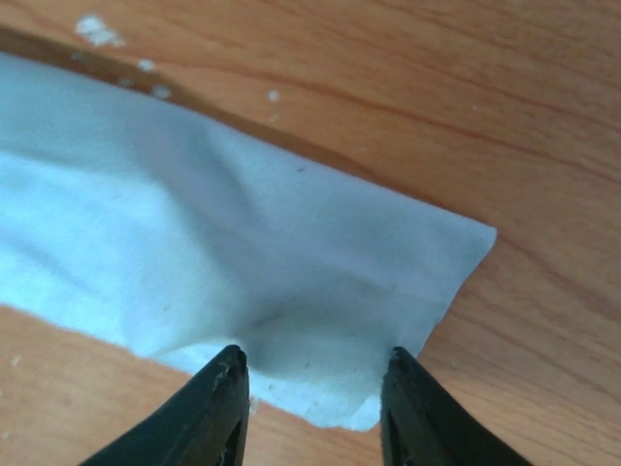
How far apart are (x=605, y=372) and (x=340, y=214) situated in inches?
3.11

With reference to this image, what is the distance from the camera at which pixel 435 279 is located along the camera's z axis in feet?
0.288

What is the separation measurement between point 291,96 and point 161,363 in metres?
0.080

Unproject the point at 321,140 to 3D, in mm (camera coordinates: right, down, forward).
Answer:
(2, -19, 81)

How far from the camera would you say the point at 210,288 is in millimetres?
93

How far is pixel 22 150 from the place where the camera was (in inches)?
3.27

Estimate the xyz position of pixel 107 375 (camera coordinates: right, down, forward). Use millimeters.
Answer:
(-59, 42, 109)

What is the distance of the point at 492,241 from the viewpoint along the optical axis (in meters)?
0.084

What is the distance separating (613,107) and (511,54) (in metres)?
0.023

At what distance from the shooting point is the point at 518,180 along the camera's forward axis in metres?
0.080

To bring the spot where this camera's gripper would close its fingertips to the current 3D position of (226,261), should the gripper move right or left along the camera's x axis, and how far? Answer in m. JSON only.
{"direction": "left", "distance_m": 0.021}

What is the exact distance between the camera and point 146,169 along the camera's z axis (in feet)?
0.272

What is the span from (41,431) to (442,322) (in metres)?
0.128

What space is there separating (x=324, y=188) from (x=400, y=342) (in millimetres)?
43

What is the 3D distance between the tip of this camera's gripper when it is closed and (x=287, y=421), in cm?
2.7

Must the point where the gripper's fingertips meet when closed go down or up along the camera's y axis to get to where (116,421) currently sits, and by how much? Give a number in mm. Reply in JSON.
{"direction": "down", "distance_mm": 26}

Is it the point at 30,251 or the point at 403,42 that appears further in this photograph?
the point at 30,251

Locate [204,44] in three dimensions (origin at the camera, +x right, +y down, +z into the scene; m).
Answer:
(-0.021, -0.038, 0.076)

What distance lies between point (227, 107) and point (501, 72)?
0.181 feet

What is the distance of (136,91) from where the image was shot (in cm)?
8.0

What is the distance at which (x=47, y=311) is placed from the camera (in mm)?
102

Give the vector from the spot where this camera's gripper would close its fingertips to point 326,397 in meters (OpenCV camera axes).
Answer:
(0.003, 0.012, 0.007)

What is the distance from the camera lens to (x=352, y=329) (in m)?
0.094

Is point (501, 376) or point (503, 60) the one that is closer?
point (503, 60)
